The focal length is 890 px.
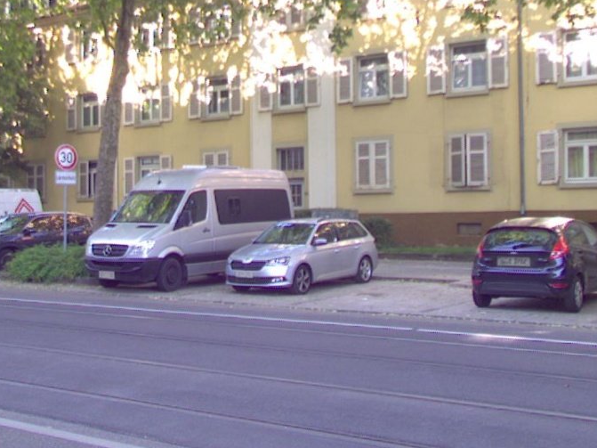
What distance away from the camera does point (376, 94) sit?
3096cm

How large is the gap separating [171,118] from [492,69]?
42.9 ft

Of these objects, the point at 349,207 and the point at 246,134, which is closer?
the point at 349,207

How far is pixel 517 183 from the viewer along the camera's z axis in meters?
28.1

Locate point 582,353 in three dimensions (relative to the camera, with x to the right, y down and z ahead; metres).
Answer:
(2.91, 1.30, 9.69)

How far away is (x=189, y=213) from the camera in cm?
1847

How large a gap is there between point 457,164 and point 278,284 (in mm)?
13193

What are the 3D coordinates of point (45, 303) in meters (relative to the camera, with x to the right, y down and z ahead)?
(-4.57, 1.39, 15.66)

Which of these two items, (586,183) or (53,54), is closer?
(586,183)

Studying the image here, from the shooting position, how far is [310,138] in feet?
104

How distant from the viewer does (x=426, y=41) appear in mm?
29611

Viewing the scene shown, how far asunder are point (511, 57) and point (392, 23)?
13.9ft

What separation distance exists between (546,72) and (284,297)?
1398 cm

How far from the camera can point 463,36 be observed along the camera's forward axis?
28968mm

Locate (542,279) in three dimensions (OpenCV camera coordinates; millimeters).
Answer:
(3738, 822, 14394)

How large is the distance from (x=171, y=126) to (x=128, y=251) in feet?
60.3

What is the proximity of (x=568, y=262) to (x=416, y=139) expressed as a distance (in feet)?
52.0

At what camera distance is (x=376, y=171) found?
30581 mm

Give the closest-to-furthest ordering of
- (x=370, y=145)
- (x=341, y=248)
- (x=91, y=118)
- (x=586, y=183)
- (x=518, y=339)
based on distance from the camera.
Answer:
(x=518, y=339) → (x=341, y=248) → (x=586, y=183) → (x=370, y=145) → (x=91, y=118)

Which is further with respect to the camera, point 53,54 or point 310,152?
point 53,54

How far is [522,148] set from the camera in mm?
27966

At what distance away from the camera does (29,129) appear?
117 ft

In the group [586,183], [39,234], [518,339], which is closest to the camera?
[518,339]
